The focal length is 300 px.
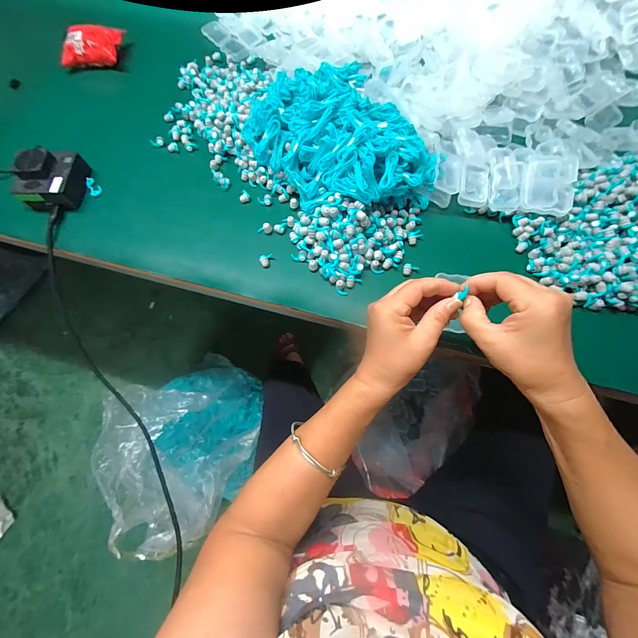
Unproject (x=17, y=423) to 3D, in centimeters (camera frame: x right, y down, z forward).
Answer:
(-115.3, 40.2, 116.4)

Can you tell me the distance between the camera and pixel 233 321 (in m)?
1.12

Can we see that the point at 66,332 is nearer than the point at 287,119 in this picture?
No

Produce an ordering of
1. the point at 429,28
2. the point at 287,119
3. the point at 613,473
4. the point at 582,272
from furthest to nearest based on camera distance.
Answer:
the point at 429,28 > the point at 287,119 > the point at 582,272 > the point at 613,473

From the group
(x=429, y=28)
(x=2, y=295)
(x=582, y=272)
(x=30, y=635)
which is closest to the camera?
(x=582, y=272)

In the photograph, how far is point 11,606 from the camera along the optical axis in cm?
97.0

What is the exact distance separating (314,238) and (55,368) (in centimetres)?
131.8

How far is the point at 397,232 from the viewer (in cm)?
39.8

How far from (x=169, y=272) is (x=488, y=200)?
0.43 metres

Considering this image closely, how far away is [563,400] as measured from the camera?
23.6 centimetres

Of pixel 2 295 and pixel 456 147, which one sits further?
pixel 2 295

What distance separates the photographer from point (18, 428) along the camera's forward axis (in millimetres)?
1155

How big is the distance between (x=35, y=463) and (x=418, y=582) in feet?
4.53

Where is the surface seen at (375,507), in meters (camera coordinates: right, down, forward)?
(0.072, 0.237, 0.383)

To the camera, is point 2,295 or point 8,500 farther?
point 2,295

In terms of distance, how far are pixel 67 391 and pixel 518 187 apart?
149.9cm

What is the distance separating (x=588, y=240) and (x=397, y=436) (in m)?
0.60

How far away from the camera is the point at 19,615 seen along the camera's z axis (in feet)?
3.14

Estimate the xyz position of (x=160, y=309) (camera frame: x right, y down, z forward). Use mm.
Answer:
(-621, -38, 1191)

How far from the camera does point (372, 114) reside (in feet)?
1.34

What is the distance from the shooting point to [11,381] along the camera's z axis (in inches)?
45.09

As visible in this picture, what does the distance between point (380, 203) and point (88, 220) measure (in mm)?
414

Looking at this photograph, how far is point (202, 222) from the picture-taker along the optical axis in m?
0.43
